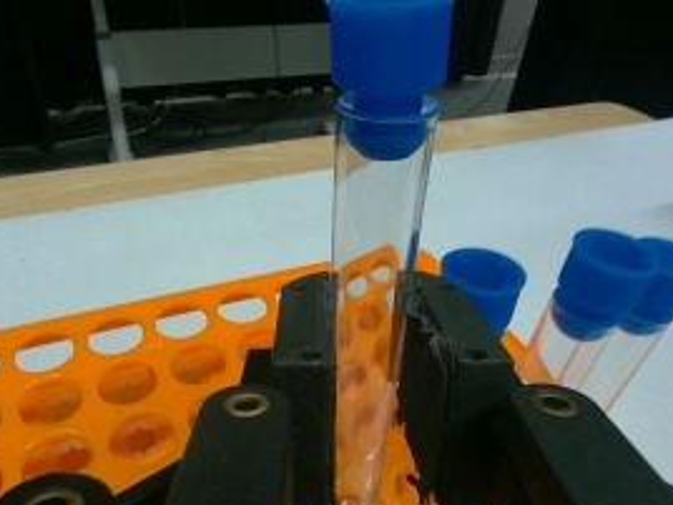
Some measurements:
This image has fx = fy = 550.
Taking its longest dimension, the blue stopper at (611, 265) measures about 23 millimeters.
